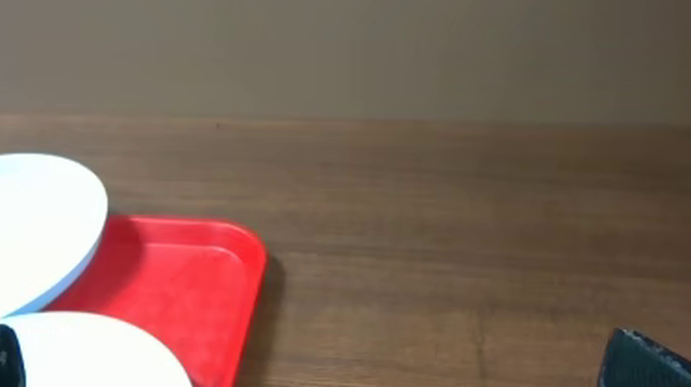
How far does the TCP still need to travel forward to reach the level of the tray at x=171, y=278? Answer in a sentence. In the gripper's forward direction, the gap from the tips to the tray at x=171, y=278 measures 24.6 cm.
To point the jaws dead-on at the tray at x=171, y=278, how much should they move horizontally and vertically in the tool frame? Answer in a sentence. In the tool frame, pointing the fingers straight at the tray at x=171, y=278 calls for a shift of 9.3 cm to the left and 17.8 cm down.
